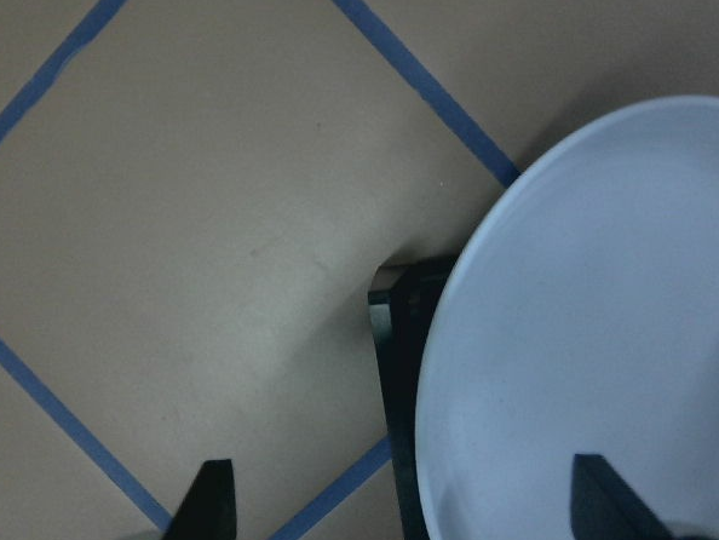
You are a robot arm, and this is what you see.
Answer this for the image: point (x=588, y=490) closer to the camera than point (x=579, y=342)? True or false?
True
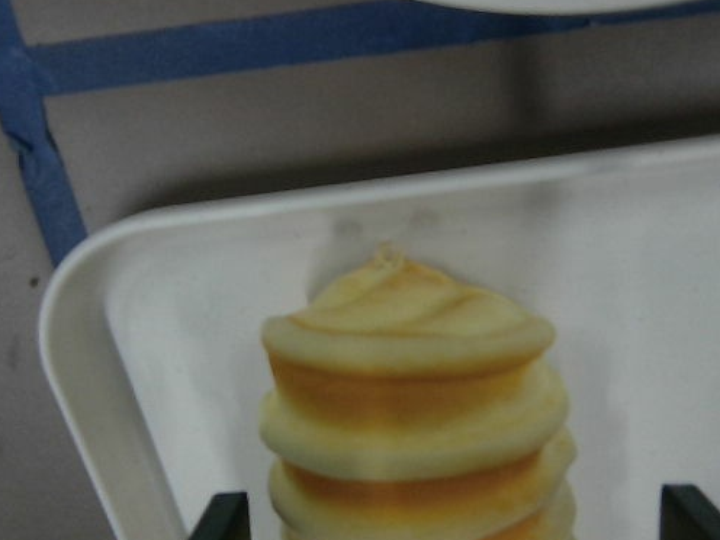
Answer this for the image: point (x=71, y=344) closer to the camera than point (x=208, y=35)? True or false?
False
